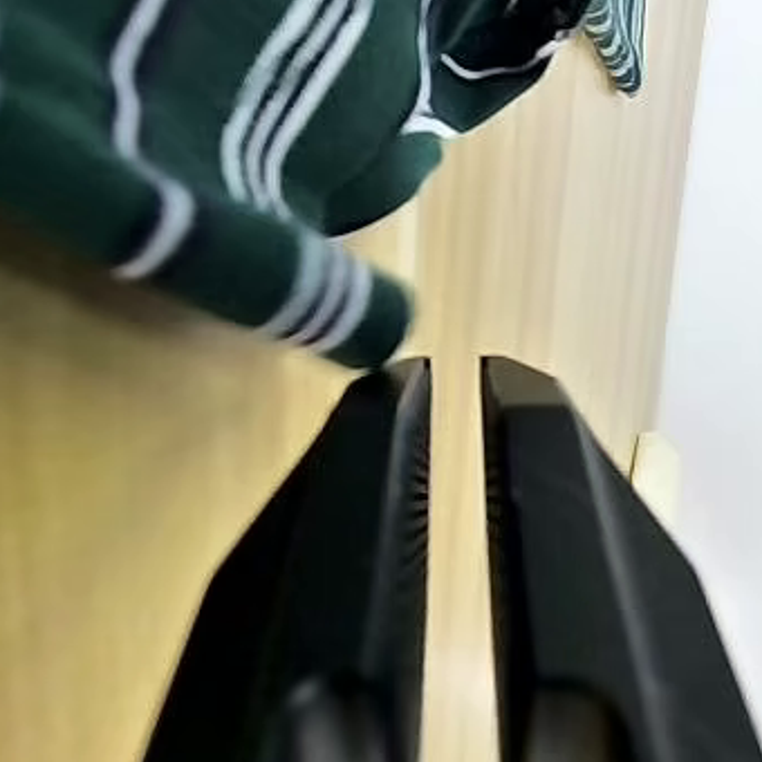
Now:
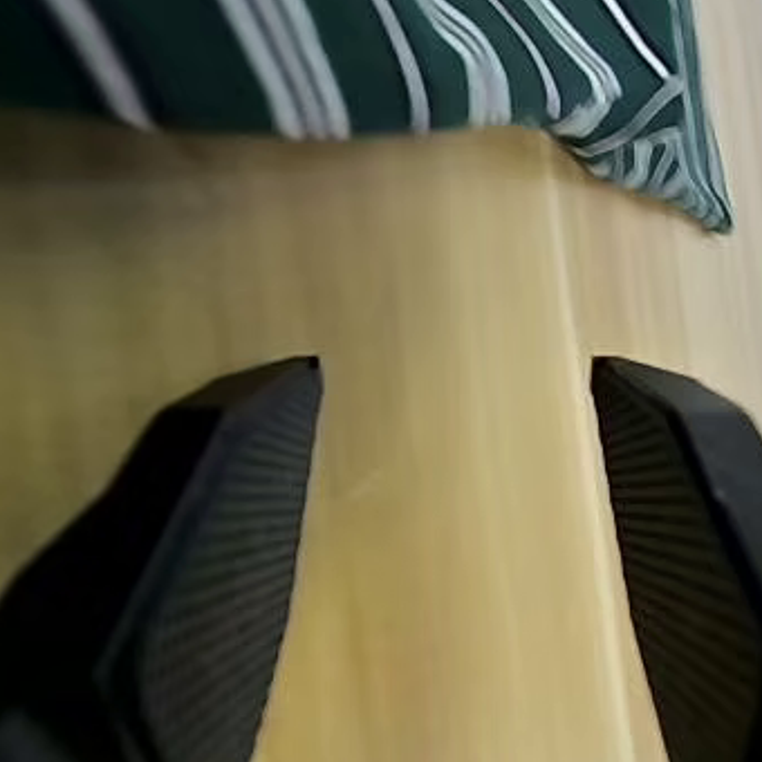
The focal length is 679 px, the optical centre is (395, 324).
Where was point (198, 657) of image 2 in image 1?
on the gripper
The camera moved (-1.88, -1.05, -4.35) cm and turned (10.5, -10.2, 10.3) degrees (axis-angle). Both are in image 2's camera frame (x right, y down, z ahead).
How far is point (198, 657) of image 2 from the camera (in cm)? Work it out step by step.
Match in image 1: it moves with the camera, so can't triangulate
Depth by eye ≈ 6.2 cm
